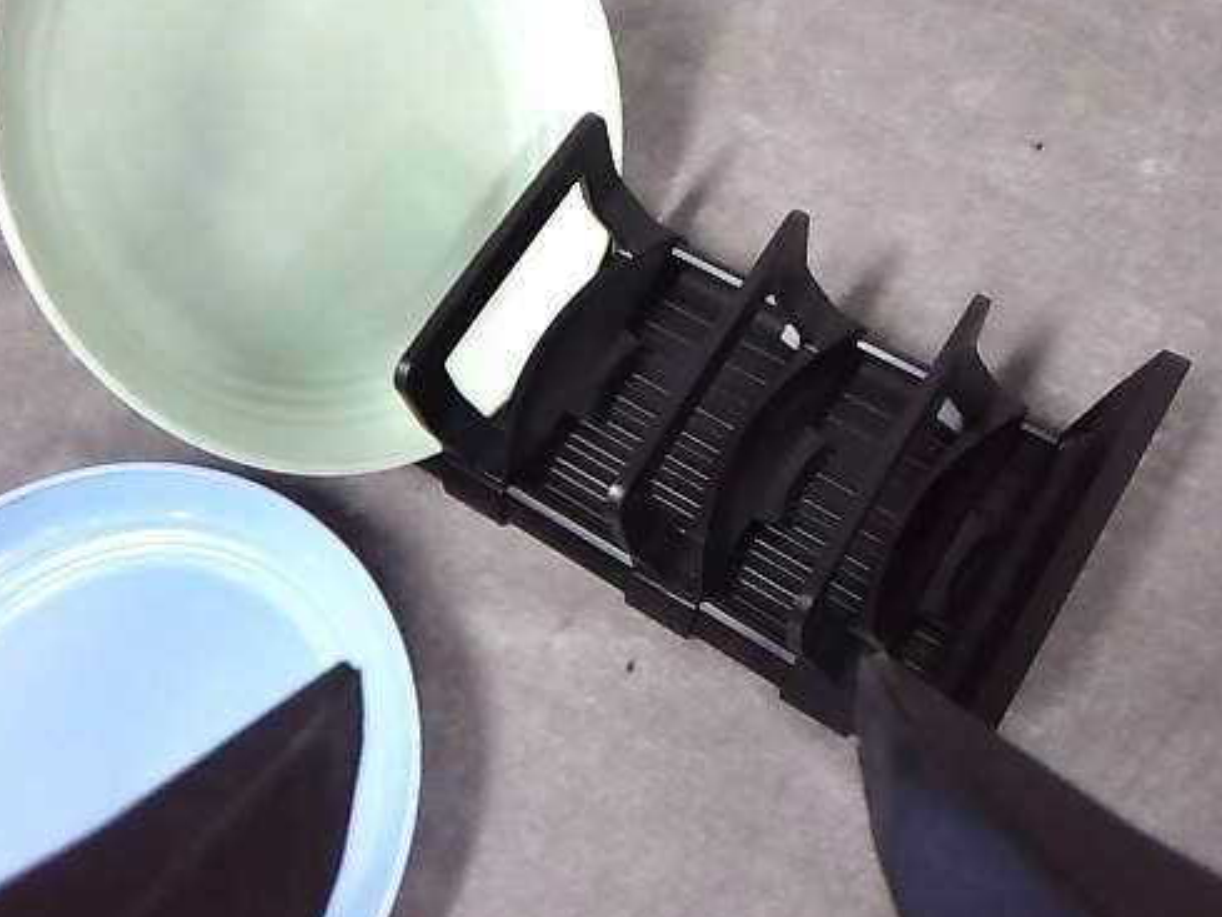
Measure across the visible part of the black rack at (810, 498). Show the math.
Actual span ≈ 18.1 cm
Opposite edges: (477, 258), (1073, 578)
Span in pixels = √((1073 - 477)² + (578 - 258)²) = 676 px
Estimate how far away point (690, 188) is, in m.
0.42
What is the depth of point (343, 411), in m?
0.34
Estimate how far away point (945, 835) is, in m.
0.10
